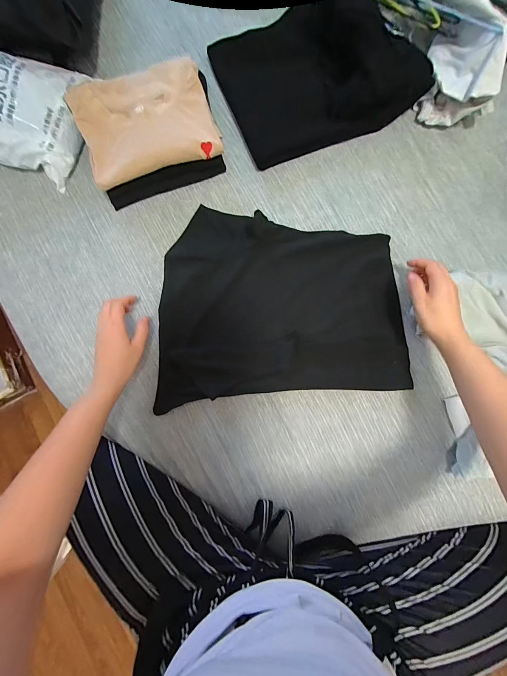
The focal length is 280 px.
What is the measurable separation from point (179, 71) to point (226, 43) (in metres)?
0.140

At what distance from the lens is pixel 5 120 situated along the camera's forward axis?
0.473 m

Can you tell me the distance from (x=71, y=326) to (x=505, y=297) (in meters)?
0.737

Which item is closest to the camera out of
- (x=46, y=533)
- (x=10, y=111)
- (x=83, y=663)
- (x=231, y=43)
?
(x=46, y=533)

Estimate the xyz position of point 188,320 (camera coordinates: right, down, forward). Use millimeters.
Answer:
(-111, -30, 486)

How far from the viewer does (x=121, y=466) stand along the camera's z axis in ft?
1.552

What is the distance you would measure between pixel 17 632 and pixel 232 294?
45.0cm

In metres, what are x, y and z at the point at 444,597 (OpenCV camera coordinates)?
(0.273, 0.371, 0.404)

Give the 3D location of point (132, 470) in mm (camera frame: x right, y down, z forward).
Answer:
(-204, 223, 478)

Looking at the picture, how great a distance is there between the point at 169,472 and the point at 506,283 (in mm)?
650

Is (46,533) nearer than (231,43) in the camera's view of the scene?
Yes

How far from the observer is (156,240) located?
1.699 feet

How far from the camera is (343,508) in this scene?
48.0 centimetres

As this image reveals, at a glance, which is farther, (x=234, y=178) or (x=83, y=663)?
(x=83, y=663)

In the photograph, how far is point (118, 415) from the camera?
0.499m

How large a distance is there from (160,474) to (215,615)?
0.213m

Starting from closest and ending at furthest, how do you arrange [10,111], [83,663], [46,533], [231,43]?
[46,533] < [10,111] < [231,43] < [83,663]

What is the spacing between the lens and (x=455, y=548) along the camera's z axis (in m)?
0.449

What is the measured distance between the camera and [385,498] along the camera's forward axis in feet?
1.570

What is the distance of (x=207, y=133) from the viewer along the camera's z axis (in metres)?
0.474

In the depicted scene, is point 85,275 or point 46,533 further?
point 85,275

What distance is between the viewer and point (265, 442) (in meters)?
0.486

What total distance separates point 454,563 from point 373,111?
0.743 m
